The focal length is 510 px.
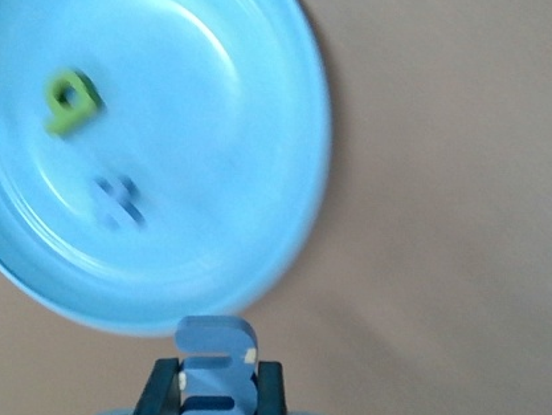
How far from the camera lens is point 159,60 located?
23.2 centimetres

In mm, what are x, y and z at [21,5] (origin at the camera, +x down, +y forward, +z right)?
(-94, 234, -119)

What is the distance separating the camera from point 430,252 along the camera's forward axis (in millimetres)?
232

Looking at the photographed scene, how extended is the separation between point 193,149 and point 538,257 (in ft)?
0.519

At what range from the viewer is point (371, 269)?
239 millimetres

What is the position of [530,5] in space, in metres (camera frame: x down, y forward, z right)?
(-0.076, 0.200, 0.096)

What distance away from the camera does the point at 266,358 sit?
0.264 meters

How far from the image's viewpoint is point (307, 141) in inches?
8.28

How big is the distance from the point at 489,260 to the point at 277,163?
0.333 ft

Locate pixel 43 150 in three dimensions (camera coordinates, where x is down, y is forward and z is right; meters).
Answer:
(-0.029, 0.255, -0.119)

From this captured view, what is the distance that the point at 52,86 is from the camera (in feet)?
0.783

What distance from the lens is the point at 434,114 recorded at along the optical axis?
0.711ft

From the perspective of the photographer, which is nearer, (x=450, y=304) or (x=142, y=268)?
(x=450, y=304)

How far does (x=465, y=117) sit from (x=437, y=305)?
0.278 ft

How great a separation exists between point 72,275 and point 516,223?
0.698ft

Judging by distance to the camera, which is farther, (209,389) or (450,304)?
(450,304)

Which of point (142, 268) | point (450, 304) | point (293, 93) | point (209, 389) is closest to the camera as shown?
point (209, 389)

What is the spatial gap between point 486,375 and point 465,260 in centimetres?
5.8

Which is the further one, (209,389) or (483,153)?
(483,153)

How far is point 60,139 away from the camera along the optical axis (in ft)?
0.825

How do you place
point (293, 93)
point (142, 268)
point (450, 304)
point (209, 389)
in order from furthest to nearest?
point (142, 268)
point (450, 304)
point (293, 93)
point (209, 389)

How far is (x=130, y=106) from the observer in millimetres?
239

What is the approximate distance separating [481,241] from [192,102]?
0.464 feet
